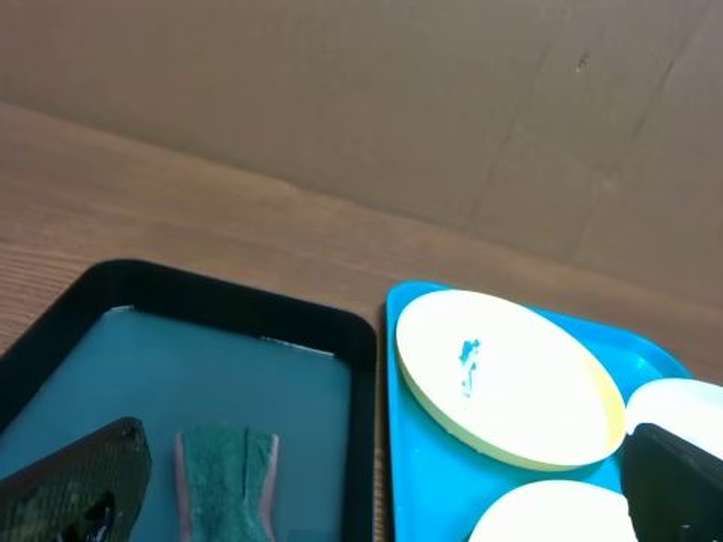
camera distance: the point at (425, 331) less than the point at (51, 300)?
No
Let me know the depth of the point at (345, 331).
Approximately 34 centimeters
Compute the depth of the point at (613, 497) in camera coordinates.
Approximately 29 centimeters
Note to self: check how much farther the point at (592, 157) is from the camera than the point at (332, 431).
Approximately 28 centimeters
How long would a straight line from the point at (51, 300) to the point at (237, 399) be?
Approximately 15 centimeters
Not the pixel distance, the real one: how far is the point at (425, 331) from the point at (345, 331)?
Approximately 9 centimeters
